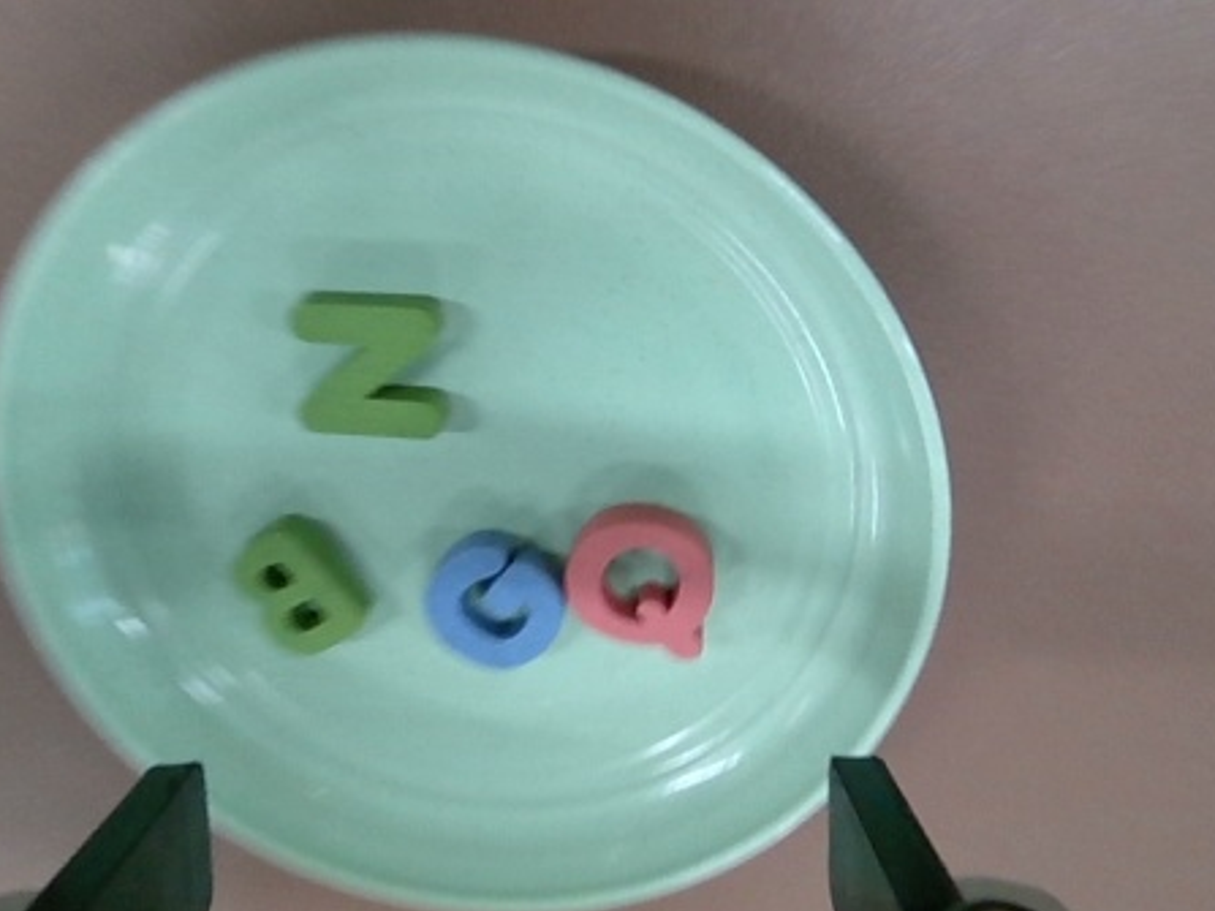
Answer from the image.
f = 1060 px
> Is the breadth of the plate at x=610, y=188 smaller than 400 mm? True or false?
true
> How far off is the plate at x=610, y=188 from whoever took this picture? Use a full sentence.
From the lens, the plate at x=610, y=188 is about 8.1 in away.
